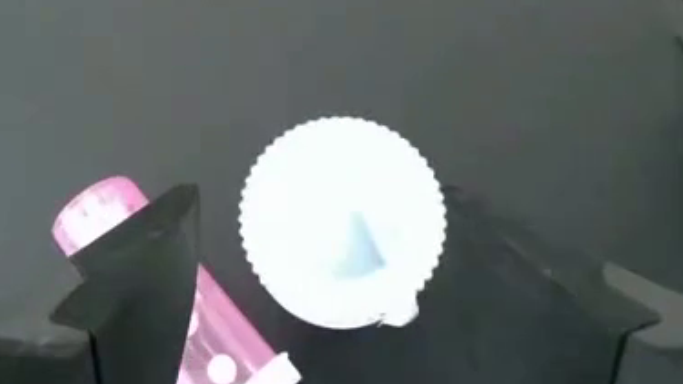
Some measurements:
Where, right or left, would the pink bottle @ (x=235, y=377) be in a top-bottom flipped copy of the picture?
Left
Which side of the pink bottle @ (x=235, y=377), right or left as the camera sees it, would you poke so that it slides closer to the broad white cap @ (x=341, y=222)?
Left
